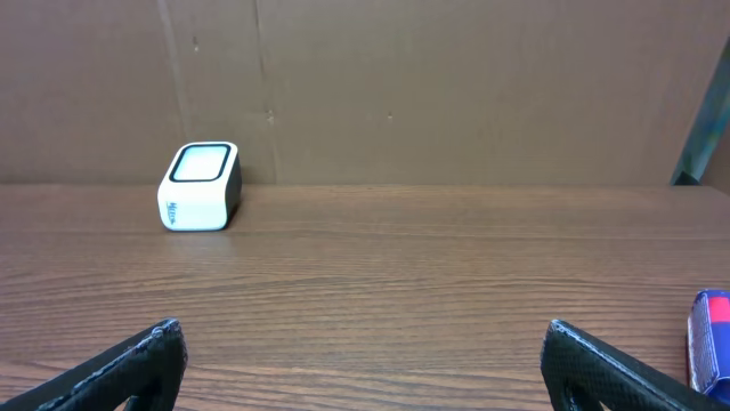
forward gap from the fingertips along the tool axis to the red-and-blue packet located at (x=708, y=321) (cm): 15.2
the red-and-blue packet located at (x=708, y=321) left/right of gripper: right
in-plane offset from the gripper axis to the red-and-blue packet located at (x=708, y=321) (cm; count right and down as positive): 26.9, 13.0
